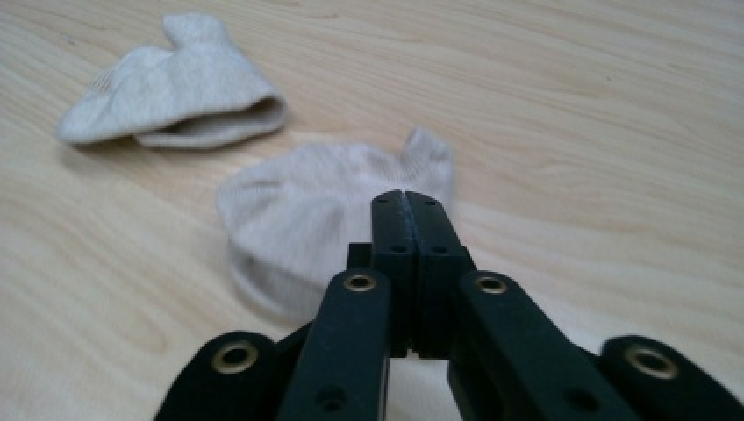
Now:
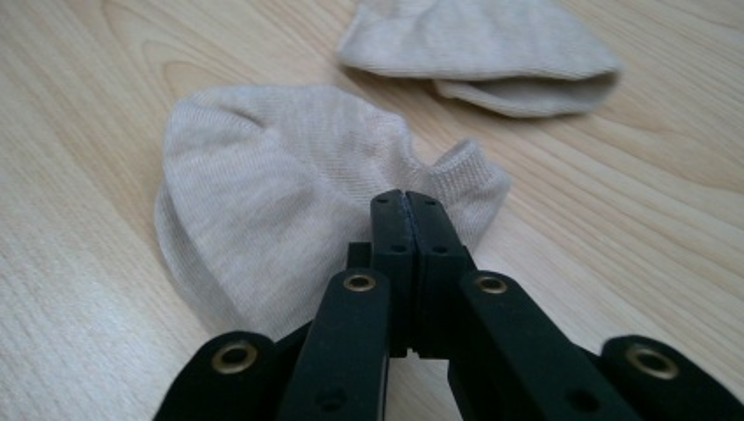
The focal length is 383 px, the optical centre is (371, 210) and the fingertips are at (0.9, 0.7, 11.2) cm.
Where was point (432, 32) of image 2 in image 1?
[116, 102]
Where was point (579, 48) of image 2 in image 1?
[241, 85]
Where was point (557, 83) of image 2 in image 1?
[235, 114]
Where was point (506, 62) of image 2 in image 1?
[174, 109]
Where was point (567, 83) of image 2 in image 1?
[242, 112]
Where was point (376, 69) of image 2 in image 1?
[76, 139]
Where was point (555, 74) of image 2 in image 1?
[219, 109]
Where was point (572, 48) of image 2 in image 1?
[235, 87]
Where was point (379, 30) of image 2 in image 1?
[79, 110]
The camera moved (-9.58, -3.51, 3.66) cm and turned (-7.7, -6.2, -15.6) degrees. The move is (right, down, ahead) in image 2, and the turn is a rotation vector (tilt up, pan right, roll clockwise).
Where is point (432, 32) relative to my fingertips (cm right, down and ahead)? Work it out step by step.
Match in image 1: (116, 102)
Lens distortion: small
Without the rotation = (116, 102) rotated by (7.7, 6.2, 15.6) degrees = (203, -8)
Parallax in x = 203 - 432 = -229 px
Pixels from centre = 203 - 371 = -168 px
Depth = (focal length * move right - pixels from centre * move ahead) / parallax = (383 * (-9.58) - (-168) * 3.66) / (-229) = (-3669.14 - (-614.88)) / (-229) = -3054.26 / (-229) = 13.3 cm
Right of the camera = (x - centre x) * depth / focal length = (432 - 371) * 13.3 / 383 = 2.1 cm
Down from the camera = (y - centre y) * depth / focal length = (32 - 210) * 13.3 / 383 = -6.2 cm
Offset = (right, down, depth) - fingertips = (2.1, -6.2, 13.3) - (0.9, 0.7, 11.2) = (1.2, -6.9, 2.1) cm
Between the fingers? no
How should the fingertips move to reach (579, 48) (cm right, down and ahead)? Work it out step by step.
Match in image 1: (241, 85)
Lens distortion: small
Without the rotation = (241, 85) rotated by (7.7, 6.2, 15.6) degrees = (325, 3)
Parallax in x = 325 - 579 = -254 px
Pixels from centre = 325 - 371 = -46 px
Depth = (focal length * move right - pixels from centre * move ahead) / parallax = (383 * (-9.58) - (-46) * 3.66) / (-254) = (-3669.14 - (-168.36)) / (-254) = -3500.78 / (-254) = 13.8 cm
Right of the camera = (x - centre x) * depth / focal length = (579 - 371) * 13.8 / 383 = 7.5 cm
Down from the camera = (y - centre y) * depth / focal length = (48 - 210) * 13.8 / 383 = -5.8 cm
Offset = (right, down, depth) - fingertips = (7.5, -5.8, 13.8) - (0.9, 0.7, 11.2) = (6.6, -6.5, 2.6) cm
Between the fingers? no
